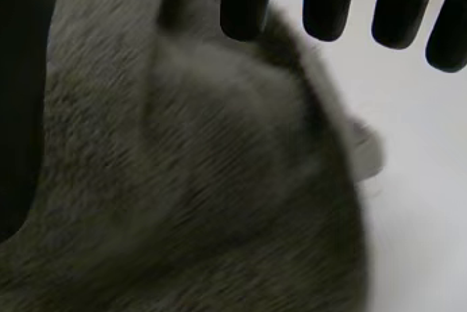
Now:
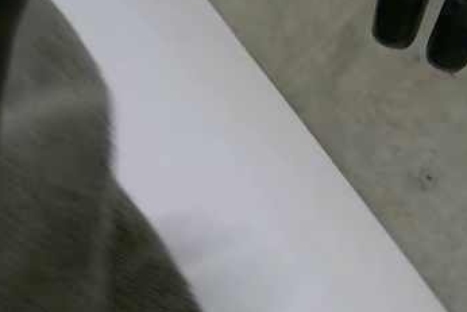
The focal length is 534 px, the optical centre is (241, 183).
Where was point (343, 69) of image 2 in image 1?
out of view
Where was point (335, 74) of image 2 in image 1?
out of view
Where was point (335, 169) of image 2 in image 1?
out of view
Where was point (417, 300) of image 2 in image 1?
out of view
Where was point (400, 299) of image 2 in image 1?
out of view
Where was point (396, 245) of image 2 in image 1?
out of view
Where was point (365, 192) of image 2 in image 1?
out of view
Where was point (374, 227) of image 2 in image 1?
out of view
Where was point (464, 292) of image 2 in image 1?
out of view
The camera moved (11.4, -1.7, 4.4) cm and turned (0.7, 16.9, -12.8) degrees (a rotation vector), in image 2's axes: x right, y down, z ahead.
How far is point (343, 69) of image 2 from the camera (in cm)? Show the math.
Same point in image 1: out of view, so can't triangulate
Depth ≈ 63.9 cm
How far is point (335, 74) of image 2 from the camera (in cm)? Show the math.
Same point in image 1: out of view, so can't triangulate
Depth ≈ 64.6 cm
